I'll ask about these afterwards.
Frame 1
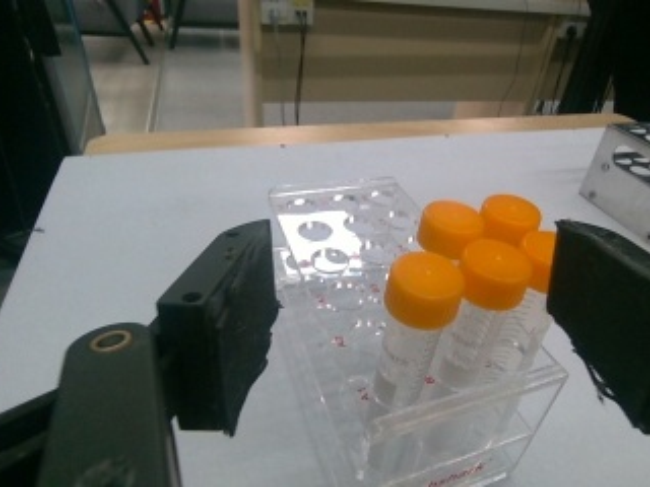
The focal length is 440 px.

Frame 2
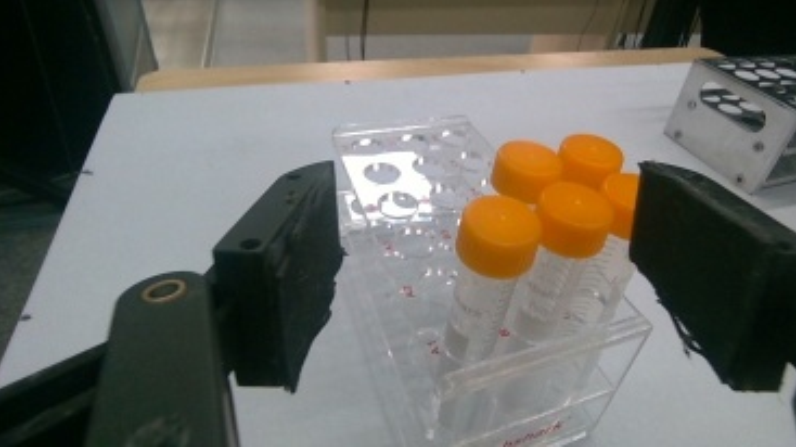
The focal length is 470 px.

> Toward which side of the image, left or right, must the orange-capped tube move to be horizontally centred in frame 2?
left
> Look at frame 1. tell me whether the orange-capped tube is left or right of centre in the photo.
right
